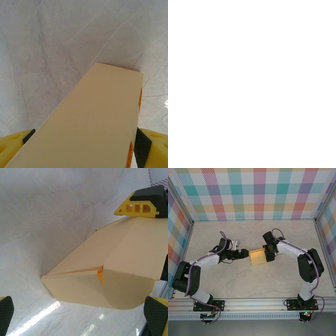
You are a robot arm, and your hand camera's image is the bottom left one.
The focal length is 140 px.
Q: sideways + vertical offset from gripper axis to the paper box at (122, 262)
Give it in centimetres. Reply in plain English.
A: Aiming the tool tip at the paper box at (122, 262) without moving forward requires 3.6 cm to the right and 1.6 cm up.
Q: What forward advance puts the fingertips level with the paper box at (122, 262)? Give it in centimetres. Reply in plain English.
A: The remaining forward travel before the fingers are even with the paper box at (122, 262) is 2.9 cm.
